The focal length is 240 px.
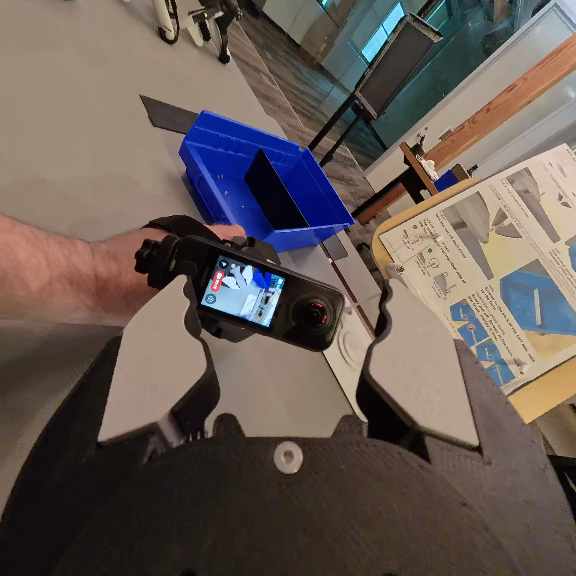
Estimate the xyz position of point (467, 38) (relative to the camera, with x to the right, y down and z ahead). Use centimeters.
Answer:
(272.9, -378.1, 366.7)

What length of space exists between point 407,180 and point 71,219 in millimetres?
1768

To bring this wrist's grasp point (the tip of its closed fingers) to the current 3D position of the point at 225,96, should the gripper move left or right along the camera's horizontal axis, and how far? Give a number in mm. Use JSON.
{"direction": "left", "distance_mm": 169}

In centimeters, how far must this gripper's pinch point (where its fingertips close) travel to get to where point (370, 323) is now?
49.3

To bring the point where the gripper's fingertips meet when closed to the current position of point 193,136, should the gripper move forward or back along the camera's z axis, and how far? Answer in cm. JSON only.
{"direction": "forward", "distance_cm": 23.0}

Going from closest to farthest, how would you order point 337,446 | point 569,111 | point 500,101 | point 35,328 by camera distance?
point 337,446
point 35,328
point 500,101
point 569,111

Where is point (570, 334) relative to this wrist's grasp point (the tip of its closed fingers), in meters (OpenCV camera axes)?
(0.405, 0.074, 0.201)

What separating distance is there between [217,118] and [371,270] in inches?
87.91

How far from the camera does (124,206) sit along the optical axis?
317 millimetres

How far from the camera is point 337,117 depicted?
5.624 feet

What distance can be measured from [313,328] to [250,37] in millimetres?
4919

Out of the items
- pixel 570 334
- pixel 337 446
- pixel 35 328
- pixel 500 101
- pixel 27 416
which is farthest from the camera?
pixel 500 101

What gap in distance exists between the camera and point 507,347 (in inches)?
13.56

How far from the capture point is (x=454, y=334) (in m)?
0.348

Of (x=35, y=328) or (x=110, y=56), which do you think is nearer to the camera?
(x=35, y=328)

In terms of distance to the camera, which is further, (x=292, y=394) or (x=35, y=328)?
(x=292, y=394)

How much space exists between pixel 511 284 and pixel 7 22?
80.4 cm

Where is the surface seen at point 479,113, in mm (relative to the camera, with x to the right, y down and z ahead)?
(1611, -1465, 2029)

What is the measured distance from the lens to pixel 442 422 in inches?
2.38

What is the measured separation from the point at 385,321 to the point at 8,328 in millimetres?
290

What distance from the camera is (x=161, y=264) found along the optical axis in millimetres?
142

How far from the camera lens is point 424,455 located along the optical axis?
0.056 meters

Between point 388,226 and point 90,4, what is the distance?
72.3 centimetres

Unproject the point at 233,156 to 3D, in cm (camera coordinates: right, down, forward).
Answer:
(-10.1, -24.4, 44.7)

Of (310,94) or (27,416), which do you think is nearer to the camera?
(27,416)

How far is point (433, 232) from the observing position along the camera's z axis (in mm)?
373

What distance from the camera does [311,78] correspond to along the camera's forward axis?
4790 millimetres
